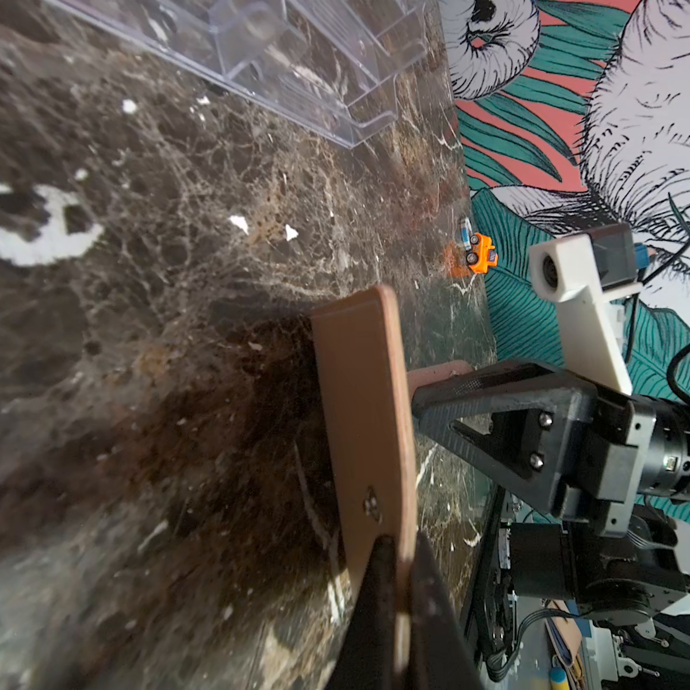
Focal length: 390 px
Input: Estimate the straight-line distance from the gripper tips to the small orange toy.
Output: 42.5 cm
